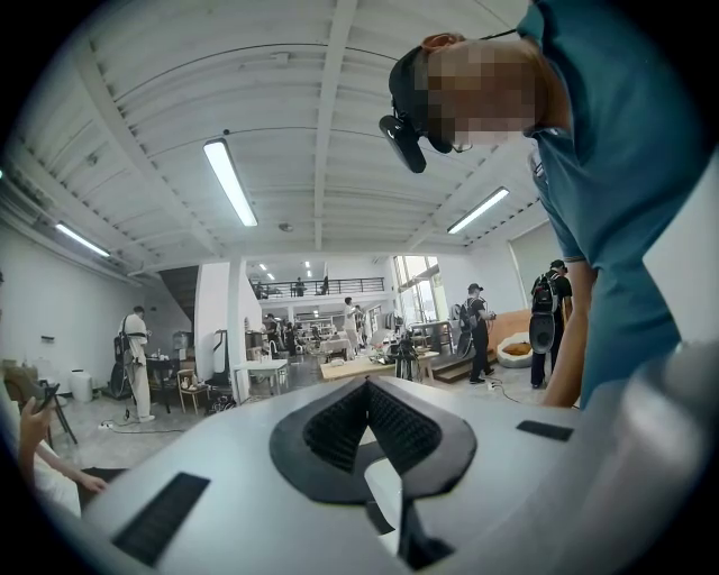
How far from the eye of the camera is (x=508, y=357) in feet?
8.141

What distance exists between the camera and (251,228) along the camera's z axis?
2433mm

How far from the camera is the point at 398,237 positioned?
11.369 ft

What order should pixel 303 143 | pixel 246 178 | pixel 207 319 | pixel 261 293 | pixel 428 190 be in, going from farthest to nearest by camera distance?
pixel 261 293, pixel 207 319, pixel 428 190, pixel 246 178, pixel 303 143

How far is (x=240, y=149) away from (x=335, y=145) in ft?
3.086

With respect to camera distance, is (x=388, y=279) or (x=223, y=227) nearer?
(x=223, y=227)

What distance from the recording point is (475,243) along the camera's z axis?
3907 mm

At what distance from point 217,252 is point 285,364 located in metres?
2.420

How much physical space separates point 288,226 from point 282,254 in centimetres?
104.1

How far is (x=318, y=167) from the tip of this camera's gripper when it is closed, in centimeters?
190.6

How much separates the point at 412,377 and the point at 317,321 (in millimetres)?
3489

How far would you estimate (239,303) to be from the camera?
2.610 meters

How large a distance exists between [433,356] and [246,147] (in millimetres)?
3128

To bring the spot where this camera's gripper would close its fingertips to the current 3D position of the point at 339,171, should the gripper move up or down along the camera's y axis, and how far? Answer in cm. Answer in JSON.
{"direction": "up", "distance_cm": 139.1}

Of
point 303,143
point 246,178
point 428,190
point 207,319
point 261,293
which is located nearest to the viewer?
point 303,143

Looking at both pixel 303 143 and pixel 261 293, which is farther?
pixel 261 293

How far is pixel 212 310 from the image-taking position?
289.1cm

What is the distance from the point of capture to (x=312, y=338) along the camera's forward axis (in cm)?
447.0

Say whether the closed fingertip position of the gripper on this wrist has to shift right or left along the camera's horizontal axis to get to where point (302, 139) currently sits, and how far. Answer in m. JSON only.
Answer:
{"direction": "left", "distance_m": 0.565}

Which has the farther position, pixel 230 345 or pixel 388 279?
pixel 388 279

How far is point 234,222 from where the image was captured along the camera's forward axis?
2.200m

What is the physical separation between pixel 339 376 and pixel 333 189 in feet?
7.283

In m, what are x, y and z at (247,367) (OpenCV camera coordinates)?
(-1.638, 1.141, 2.039)

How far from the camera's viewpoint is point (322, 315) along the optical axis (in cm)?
482.3

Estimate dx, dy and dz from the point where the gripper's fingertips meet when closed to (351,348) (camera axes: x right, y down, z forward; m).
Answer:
(-0.263, 1.374, 3.770)

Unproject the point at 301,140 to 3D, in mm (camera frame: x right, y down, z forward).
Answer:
(-569, -1400, 1254)

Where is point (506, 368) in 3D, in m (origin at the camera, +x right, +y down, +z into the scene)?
(2.726, 1.524, 2.456)
